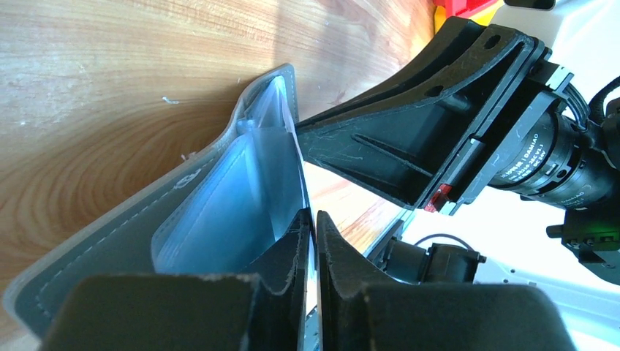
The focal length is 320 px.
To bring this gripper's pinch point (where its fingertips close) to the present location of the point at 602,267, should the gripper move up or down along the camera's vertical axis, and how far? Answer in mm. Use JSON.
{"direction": "down", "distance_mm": 41}

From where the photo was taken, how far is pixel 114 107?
100 mm

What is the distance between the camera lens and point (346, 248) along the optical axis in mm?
97

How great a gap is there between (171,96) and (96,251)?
5.9 cm

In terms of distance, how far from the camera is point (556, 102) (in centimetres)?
17.2

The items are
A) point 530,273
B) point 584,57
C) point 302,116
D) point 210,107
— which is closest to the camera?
point 210,107

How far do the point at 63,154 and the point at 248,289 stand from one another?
0.297 feet

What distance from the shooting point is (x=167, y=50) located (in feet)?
0.365

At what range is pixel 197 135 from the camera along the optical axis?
13.3cm

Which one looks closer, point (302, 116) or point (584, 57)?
point (302, 116)

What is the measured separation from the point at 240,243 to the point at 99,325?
0.122m

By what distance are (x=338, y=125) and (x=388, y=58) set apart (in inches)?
7.89

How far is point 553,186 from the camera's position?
0.186 m

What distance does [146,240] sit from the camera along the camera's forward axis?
11.5 centimetres

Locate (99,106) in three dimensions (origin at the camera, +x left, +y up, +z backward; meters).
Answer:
(0.067, 0.022, -0.096)

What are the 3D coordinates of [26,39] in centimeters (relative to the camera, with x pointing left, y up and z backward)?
(7.2, 3.5, -7.8)

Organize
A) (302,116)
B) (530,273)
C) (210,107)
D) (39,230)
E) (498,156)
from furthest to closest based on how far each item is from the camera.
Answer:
1. (530,273)
2. (302,116)
3. (498,156)
4. (210,107)
5. (39,230)

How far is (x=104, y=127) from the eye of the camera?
0.099 m

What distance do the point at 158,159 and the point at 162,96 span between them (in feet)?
0.078

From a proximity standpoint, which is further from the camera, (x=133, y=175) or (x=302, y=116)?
(x=302, y=116)

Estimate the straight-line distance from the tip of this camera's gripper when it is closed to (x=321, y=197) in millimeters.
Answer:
113

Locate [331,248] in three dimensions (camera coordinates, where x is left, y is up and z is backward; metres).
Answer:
(-0.005, -0.021, -0.096)

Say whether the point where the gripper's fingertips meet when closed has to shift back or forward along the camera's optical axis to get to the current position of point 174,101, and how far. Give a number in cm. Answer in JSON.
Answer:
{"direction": "back", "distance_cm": 3.0}

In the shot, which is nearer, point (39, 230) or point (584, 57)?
point (39, 230)

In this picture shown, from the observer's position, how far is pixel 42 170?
0.287 feet

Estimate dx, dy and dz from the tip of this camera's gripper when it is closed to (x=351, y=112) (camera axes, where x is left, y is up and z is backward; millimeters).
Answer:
(-20, 53, -18)

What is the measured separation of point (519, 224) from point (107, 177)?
2.627 ft
